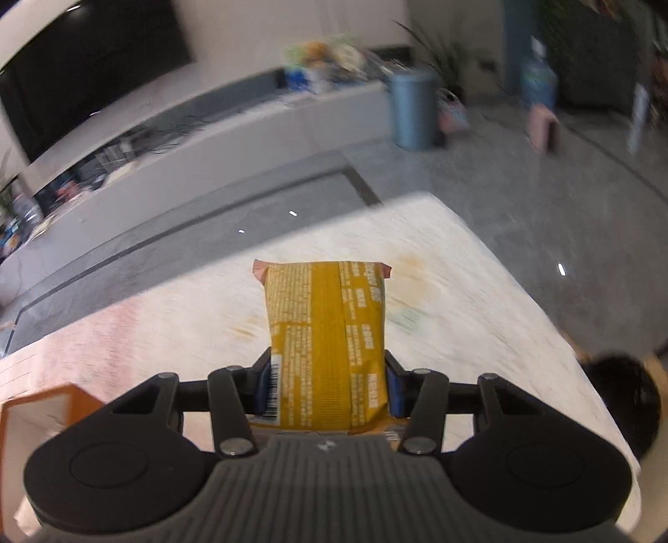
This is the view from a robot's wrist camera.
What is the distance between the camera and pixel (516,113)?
1.54 m
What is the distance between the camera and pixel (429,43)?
1.30 m
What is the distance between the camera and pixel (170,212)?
1.44 m
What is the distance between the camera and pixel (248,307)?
0.40 m
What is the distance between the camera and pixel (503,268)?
0.36 m
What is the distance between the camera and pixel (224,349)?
0.36 m
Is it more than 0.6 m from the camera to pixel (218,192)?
yes
